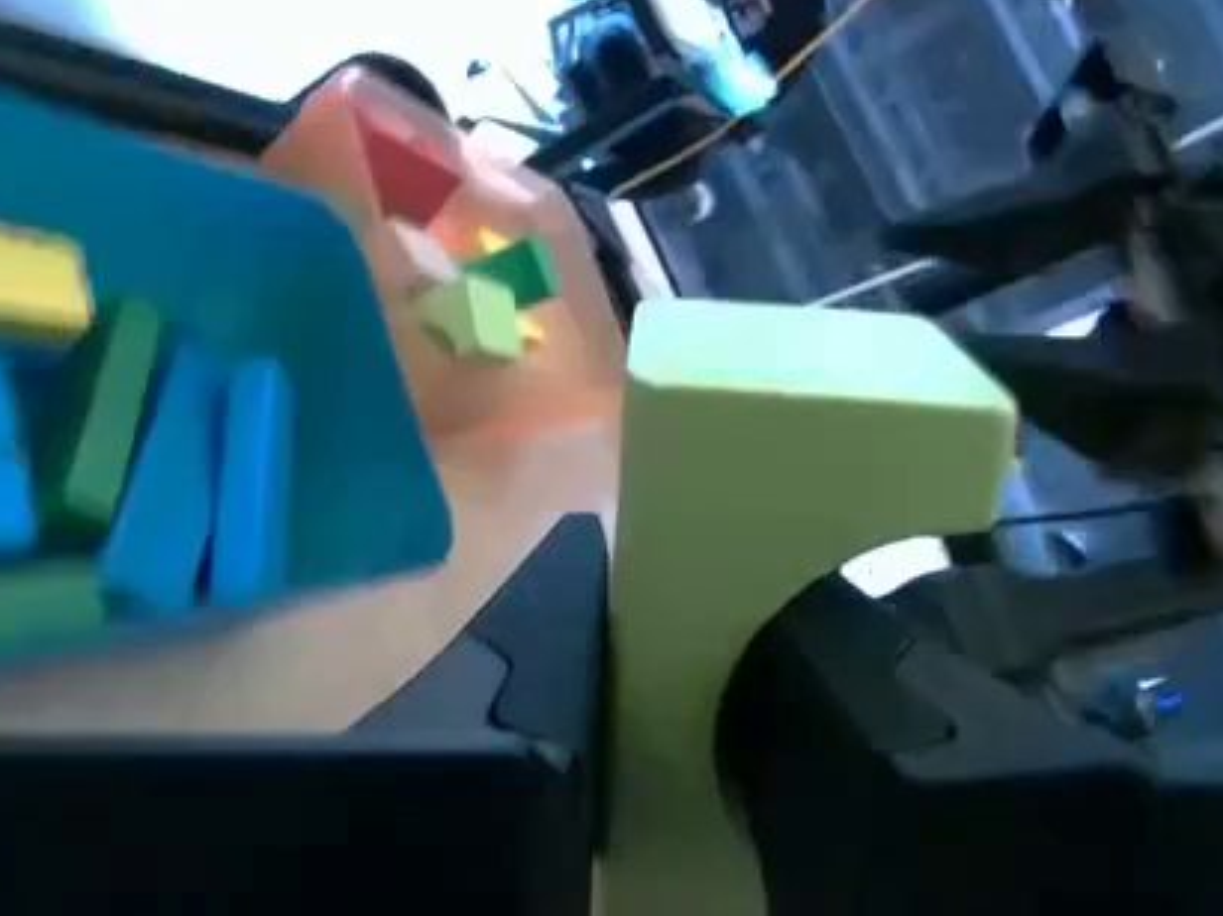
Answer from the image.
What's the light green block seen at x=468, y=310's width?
About 3.6 cm
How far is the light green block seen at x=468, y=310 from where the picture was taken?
About 33.8 cm
